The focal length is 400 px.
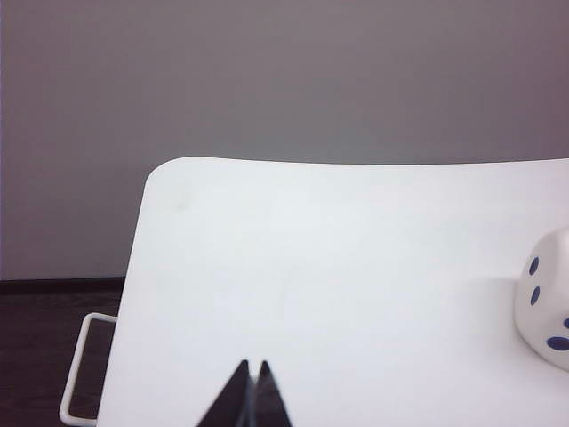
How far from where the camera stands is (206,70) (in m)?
0.734

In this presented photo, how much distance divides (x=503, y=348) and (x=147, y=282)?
0.287 m

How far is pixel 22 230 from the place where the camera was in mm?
961

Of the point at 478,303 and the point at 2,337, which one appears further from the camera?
the point at 2,337

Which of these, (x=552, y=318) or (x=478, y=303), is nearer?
(x=552, y=318)

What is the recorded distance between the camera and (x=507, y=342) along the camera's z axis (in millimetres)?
317

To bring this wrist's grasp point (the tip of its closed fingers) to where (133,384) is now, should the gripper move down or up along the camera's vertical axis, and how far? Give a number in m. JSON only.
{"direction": "down", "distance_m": 0.076}

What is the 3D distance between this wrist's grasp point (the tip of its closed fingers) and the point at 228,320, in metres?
0.226

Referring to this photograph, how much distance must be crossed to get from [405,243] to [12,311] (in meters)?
1.135

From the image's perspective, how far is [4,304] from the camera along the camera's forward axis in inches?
43.42

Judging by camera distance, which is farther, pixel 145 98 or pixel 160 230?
pixel 145 98

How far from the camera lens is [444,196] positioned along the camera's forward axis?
17.61 inches

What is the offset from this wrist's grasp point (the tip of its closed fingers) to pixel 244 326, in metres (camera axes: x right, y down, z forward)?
(-0.027, 0.048, 0.215)

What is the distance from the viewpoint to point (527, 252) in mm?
392

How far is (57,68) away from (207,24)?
0.898 feet

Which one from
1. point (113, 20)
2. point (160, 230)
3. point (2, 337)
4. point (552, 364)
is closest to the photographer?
point (552, 364)

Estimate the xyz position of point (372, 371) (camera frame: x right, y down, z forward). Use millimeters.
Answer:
(58, 113, 292)

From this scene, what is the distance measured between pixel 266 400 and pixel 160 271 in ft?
0.929

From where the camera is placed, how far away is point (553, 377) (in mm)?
298

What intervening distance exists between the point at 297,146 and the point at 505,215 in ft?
1.680

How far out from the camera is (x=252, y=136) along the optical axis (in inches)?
33.09

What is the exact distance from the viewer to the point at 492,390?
28.8 cm

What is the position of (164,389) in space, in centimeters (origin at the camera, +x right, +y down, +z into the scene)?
(-8.6, 11.7, 27.1)

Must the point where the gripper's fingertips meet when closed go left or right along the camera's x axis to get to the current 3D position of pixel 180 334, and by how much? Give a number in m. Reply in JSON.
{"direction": "left", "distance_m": 0.074}

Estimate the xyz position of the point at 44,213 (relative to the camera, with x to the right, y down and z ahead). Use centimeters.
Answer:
(-56.9, -0.1, 93.1)

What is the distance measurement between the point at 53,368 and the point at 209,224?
0.865 meters

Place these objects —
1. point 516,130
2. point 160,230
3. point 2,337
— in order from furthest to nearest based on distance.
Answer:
1. point 2,337
2. point 516,130
3. point 160,230
